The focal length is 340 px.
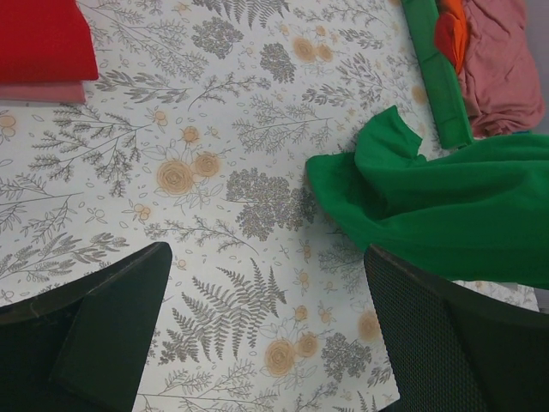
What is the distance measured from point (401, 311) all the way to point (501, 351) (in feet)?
0.150

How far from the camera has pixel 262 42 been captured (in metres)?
0.464

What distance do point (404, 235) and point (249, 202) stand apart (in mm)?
178

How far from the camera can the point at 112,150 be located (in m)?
0.340

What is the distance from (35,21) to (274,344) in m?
0.390

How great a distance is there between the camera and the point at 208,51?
16.41 inches

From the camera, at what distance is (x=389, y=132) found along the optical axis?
53.8 centimetres

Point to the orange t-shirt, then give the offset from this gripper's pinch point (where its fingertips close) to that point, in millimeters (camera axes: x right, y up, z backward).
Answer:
(452,29), offset (318, 325, -420)

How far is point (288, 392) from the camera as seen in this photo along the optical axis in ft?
1.267

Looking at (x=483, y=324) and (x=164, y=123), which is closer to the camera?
(x=483, y=324)

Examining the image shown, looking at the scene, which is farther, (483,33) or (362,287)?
(483,33)

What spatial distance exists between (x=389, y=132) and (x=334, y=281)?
258mm

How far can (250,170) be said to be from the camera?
1.363ft

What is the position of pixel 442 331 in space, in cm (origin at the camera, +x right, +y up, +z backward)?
(4.3, -3.0, -8.1)

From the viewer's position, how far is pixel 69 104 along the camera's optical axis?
0.328 meters

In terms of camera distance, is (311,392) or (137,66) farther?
(311,392)

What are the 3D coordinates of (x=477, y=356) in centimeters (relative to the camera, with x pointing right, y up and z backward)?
(4.3, -3.0, -6.8)

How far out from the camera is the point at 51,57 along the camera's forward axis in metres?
0.283
